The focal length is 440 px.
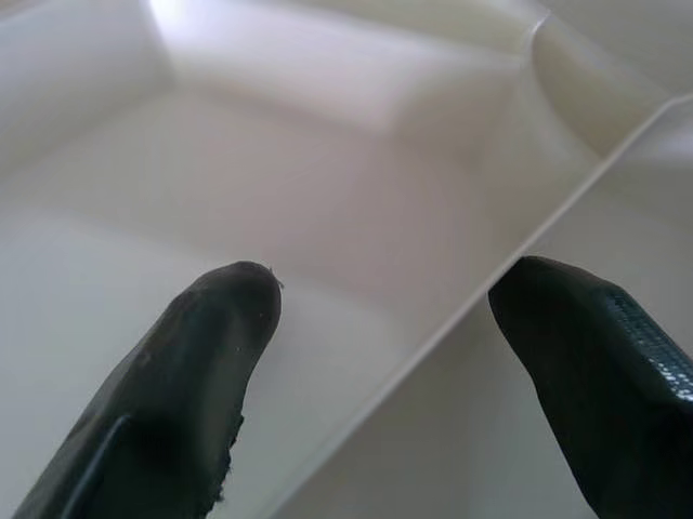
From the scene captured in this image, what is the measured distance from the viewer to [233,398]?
0.239ft

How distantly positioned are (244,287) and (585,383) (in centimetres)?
6.1

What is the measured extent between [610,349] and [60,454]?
0.259ft

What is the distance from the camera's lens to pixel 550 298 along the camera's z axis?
0.254 ft

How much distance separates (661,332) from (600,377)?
0.035ft

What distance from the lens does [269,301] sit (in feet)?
0.311

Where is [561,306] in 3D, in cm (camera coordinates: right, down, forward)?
(3.6, 0.8, 7.4)

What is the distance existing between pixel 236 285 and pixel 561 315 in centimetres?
5.8

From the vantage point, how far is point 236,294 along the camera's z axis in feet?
0.262

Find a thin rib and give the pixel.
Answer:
[447, 324]

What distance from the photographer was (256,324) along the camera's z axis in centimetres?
8.6

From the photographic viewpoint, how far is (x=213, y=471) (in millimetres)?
67

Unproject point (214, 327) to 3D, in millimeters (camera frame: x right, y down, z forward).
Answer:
(-22, 11, 69)

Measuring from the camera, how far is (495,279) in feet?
0.319

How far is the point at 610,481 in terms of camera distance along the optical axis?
64 mm
